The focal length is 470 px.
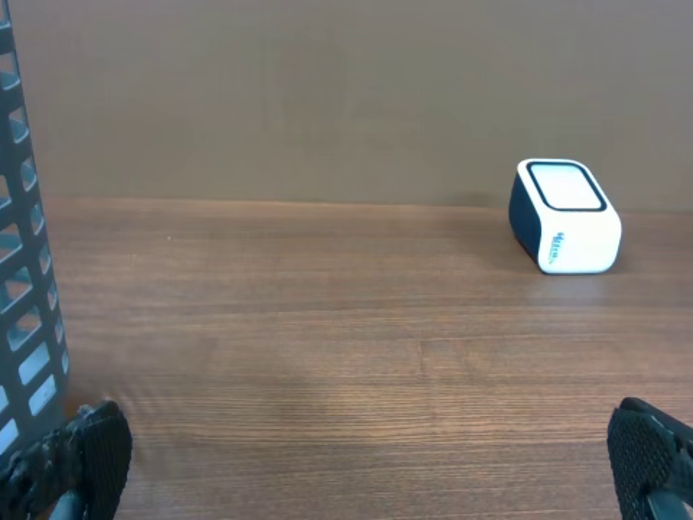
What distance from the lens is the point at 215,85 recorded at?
0.562 m

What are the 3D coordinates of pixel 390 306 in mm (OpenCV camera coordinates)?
(41, 43, 429)

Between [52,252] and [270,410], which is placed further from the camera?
[52,252]

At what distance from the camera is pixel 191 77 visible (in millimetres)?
558

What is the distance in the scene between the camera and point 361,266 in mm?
490

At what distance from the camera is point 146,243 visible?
52.1 centimetres

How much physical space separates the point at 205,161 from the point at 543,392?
0.480 m

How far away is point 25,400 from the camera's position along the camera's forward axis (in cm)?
24.6

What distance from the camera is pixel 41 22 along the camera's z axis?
53.0 centimetres

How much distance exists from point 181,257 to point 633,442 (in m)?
0.471

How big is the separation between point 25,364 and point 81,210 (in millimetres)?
397

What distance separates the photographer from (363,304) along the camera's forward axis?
1.421ft

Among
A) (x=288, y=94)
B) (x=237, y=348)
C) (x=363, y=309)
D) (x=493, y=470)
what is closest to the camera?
(x=493, y=470)

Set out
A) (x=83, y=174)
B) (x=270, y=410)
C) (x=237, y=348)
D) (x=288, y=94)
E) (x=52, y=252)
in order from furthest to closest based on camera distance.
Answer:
1. (x=83, y=174)
2. (x=288, y=94)
3. (x=52, y=252)
4. (x=237, y=348)
5. (x=270, y=410)

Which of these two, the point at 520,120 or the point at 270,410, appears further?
the point at 520,120

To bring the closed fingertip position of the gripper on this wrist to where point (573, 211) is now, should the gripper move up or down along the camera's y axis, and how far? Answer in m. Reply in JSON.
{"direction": "up", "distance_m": 0.084}

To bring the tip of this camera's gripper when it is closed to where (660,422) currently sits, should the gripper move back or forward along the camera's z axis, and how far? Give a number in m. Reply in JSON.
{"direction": "back", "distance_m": 0.017}

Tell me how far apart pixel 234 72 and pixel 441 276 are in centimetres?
33.7

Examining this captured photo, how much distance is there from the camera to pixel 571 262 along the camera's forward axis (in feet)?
1.567

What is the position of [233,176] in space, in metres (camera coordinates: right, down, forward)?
(-0.147, -0.108, 0.620)

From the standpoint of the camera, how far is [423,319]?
413 millimetres

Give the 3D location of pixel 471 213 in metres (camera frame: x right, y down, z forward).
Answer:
(0.166, -0.062, 0.613)

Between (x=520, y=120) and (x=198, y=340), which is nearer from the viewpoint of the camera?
(x=198, y=340)

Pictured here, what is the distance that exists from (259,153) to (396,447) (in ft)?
1.387

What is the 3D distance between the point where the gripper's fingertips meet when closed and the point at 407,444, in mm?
224

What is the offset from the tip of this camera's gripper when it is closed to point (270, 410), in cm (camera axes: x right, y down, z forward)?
(-5.6, 6.9, 22.7)

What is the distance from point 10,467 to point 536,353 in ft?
1.218
